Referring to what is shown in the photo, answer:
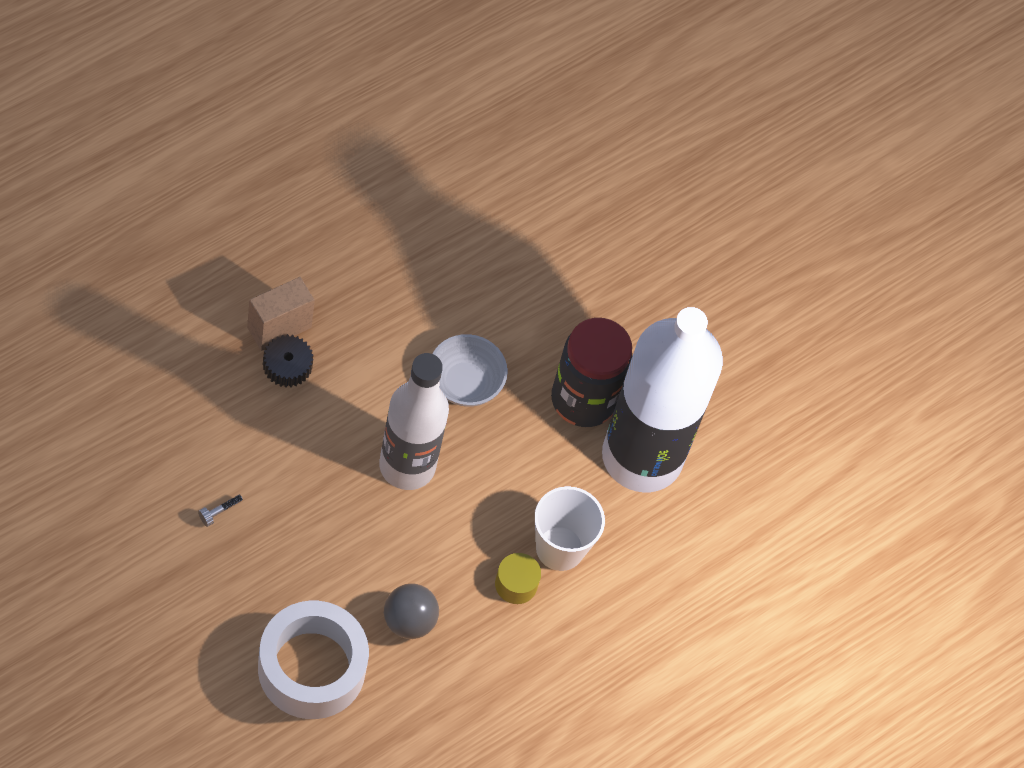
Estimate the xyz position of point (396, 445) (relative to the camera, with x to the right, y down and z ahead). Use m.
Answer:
(-0.118, 0.063, 3.079)

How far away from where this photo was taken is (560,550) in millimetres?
3069

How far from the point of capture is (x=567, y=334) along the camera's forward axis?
3.264 m

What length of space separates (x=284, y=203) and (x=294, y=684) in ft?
1.888

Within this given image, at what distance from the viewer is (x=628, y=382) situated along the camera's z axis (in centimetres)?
304.0

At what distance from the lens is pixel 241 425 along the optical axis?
124.90 inches

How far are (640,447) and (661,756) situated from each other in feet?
1.033

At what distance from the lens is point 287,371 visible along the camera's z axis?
318.3 cm

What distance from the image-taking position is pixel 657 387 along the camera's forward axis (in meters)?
2.983

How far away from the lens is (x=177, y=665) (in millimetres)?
3048

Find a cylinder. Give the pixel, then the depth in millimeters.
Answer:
(518, 578), 3099 millimeters

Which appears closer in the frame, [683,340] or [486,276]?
[683,340]

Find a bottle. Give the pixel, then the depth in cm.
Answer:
(415, 426), 303.1 cm

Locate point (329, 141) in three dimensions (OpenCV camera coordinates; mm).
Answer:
(-201, -267, 3335)

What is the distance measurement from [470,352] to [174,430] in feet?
1.070

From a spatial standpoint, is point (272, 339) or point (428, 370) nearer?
point (428, 370)

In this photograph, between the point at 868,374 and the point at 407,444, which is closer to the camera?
the point at 407,444

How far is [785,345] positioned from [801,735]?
44.7cm

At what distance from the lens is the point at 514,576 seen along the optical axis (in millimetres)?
3099
